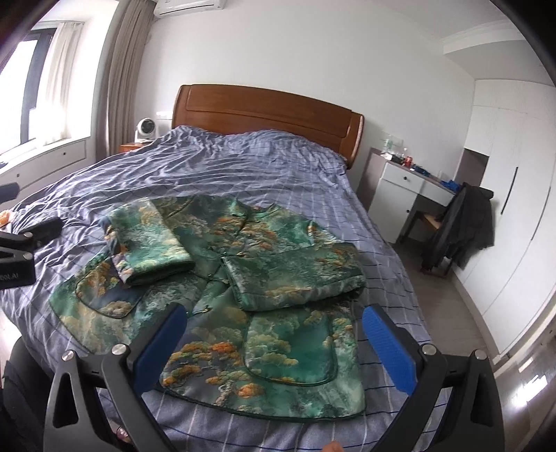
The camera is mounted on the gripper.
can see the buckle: No.
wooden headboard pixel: <267, 114>
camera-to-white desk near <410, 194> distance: 158.0 cm.
